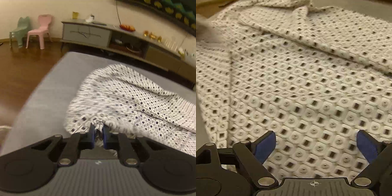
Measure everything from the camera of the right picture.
What's the z-distance of the garment at 324,68 from the camera in m?
0.214 m.
What's the distance to the spot at 329,110 from the camera position in m?
0.172 m.
Could you work out the distance between the spot at 331,135 and the garment at 324,68 in m?
0.096 m.
Compute the depth of the spot at 251,126 in camera coordinates. Measure in m.
0.184 m.
how far away is the spot at 316,0 from the camera in this shot
Measure in m.
0.422 m.
I need the actual distance from the spot at 286,63 to the spot at 329,110, not the on-screen one. Measure in m.
0.103 m.
